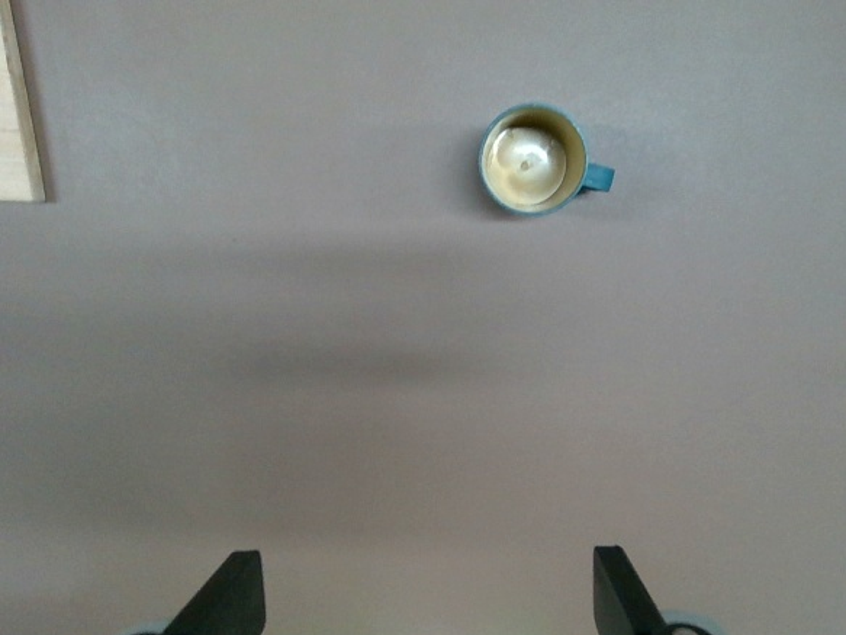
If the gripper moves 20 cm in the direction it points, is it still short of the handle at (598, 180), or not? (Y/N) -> Y
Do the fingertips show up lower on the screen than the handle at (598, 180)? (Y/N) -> Y
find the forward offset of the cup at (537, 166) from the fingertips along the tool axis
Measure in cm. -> 37.5 cm
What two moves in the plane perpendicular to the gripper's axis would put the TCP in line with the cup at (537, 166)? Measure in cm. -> right 7.8 cm, then up 18.7 cm
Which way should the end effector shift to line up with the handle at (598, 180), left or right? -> right
